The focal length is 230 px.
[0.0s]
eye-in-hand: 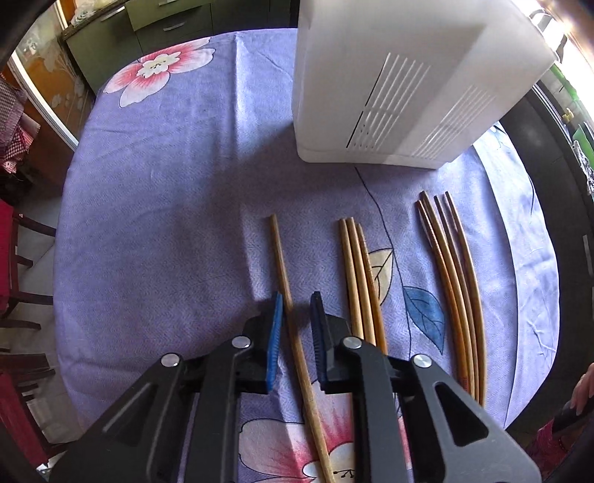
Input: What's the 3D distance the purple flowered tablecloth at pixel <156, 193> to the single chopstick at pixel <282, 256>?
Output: 4.0 inches
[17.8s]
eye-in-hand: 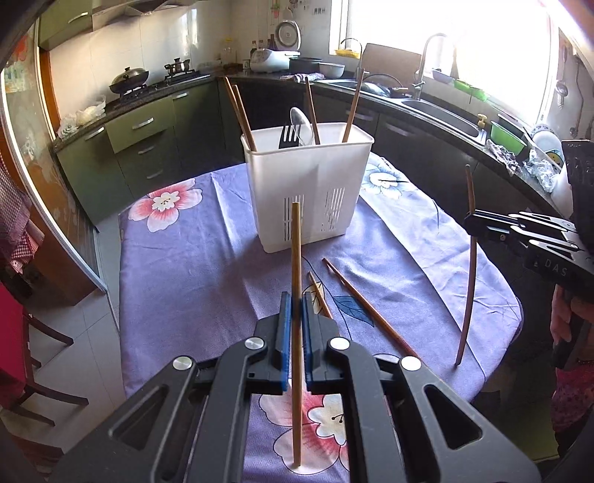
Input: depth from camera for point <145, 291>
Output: 10.7 inches
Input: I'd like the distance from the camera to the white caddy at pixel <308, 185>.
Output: 9.8 inches
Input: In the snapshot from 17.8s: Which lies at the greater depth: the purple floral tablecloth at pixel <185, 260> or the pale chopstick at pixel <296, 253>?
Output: The purple floral tablecloth
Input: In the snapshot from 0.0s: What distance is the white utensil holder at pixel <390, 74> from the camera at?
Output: 3.0 inches
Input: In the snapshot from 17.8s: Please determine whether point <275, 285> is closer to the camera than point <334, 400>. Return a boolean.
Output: False
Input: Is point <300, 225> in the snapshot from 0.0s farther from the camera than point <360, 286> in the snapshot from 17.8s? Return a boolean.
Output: False
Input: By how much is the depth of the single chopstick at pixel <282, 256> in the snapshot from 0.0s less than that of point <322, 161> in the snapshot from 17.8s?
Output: 3.6 inches
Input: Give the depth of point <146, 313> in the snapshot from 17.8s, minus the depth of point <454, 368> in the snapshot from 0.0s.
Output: 4.9 inches
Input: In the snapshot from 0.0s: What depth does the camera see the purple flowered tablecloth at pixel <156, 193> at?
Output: 5.5 inches
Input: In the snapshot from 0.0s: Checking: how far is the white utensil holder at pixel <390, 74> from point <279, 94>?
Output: 5.0 inches
